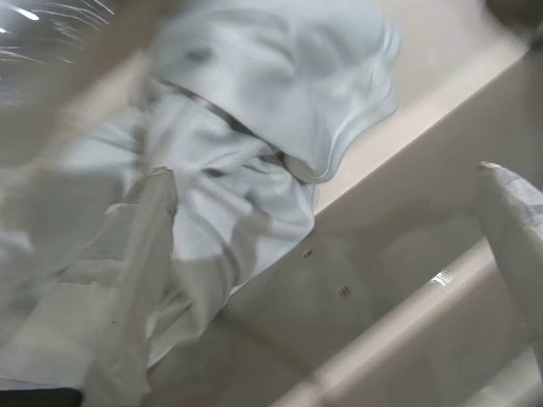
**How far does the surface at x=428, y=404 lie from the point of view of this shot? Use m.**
approx. 0.194 meters

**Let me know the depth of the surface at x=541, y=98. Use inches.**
approx. 12.6 inches

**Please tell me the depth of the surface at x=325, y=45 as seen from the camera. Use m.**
approx. 0.286 meters

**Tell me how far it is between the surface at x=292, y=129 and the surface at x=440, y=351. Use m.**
approx. 0.147 meters

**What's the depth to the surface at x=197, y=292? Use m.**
approx. 0.280 meters

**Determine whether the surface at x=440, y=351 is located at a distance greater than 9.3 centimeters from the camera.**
yes

